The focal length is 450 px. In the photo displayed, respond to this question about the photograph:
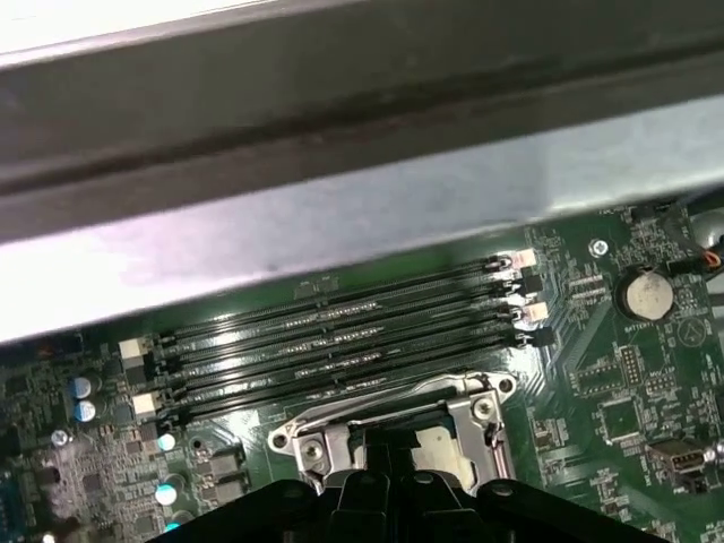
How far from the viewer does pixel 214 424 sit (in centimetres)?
17.7

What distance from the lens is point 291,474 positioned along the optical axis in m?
0.178

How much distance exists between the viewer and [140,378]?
0.160 m

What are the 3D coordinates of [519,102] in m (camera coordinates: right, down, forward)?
(0.012, -0.013, 0.034)

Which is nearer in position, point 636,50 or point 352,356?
point 636,50

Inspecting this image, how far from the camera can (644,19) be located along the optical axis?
33mm

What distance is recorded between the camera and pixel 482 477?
174 mm

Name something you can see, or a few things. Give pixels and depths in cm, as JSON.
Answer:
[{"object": "case wall", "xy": [341, 204], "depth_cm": 3.3}, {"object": "cover", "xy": [481, 413], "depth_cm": 17.7}]

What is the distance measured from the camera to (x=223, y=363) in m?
0.176

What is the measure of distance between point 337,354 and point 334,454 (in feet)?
0.125

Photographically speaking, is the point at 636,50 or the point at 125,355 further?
the point at 125,355

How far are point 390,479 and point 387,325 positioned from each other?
0.070 meters

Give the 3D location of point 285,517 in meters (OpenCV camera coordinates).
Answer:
(-0.015, 0.050, 0.092)

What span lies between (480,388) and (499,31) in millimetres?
165

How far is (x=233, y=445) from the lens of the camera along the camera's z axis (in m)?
0.177

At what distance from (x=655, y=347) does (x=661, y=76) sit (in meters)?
0.189

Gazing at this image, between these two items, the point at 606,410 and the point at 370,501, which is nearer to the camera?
the point at 370,501

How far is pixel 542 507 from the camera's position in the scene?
9.5cm
